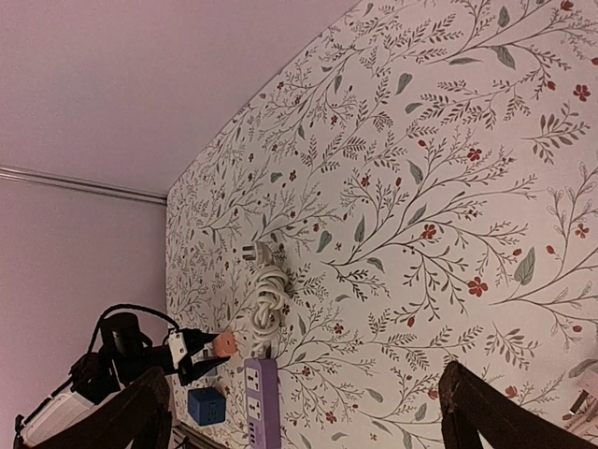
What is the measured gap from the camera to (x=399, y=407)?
11.59 inches

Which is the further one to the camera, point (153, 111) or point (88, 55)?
point (153, 111)

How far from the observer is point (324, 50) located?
1.546 ft

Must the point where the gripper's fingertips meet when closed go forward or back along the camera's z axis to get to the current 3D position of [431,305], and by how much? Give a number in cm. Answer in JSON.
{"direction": "forward", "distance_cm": 19.9}

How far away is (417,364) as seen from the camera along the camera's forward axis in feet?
0.955

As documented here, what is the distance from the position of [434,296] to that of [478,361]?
7.9cm

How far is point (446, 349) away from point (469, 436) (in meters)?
0.223

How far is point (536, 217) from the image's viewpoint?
22.4 centimetres

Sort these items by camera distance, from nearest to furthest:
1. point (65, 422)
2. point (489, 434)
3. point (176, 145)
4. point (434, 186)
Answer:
point (489, 434)
point (434, 186)
point (65, 422)
point (176, 145)

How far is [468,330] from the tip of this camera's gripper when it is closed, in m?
0.231

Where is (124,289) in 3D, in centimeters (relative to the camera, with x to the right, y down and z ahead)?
(-52.5, 19.9, 84.2)

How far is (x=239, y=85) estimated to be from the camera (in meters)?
0.589

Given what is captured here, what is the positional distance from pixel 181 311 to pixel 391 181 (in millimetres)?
653

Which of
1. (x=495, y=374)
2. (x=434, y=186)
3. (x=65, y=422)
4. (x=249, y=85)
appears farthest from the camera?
(x=249, y=85)

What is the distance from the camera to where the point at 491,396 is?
0.065 meters

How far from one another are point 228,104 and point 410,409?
0.632 meters

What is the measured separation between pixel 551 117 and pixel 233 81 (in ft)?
1.770

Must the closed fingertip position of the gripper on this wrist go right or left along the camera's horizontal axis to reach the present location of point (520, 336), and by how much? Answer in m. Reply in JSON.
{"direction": "right", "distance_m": 0.189}

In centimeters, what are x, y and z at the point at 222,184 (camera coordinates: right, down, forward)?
(-16.7, -8.1, 66.9)

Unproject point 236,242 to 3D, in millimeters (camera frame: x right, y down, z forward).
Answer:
(-119, 37, 590)

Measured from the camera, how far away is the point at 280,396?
1.446 ft

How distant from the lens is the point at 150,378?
8.4 cm

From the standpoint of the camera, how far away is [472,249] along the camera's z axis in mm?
268

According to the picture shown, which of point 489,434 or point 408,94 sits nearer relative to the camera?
point 489,434

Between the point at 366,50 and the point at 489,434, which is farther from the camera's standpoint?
the point at 366,50

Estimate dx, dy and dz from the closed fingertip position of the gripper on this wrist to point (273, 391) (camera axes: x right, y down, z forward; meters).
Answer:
(-0.043, 0.203, 0.346)

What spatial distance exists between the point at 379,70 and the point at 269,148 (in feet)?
0.796
